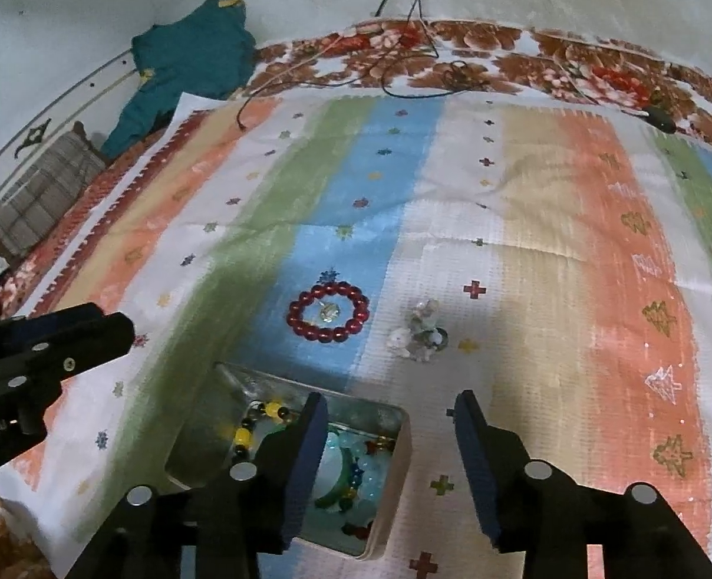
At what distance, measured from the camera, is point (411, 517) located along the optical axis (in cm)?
20.3

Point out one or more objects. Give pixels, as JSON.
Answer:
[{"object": "pale blue bracelet", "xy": [371, 484]}, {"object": "checked pillow", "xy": [39, 197]}, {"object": "red bead bracelet", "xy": [329, 312]}, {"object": "black-and-yellow bead bracelet", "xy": [257, 421]}]

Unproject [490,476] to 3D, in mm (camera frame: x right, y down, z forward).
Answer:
(31, 44, 73)

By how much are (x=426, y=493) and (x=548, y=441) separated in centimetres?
9.6

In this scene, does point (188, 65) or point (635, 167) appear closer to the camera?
point (635, 167)

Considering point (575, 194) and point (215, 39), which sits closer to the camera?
point (575, 194)

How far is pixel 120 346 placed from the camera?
0.13 m

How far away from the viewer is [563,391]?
9.39 inches

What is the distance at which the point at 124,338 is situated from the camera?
0.13 metres

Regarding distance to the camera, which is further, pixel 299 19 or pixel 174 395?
pixel 299 19

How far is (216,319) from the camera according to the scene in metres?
0.35

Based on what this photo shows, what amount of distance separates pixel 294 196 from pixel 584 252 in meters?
0.35

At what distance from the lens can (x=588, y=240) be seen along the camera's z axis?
32.1cm

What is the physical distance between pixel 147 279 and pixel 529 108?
0.65 meters

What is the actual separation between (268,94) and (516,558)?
89.2cm

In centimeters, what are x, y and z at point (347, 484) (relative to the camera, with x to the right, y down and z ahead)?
(-0.9, 13.3, 22.4)

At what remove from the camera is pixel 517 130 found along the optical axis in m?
0.48

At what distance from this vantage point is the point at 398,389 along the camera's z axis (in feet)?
0.89
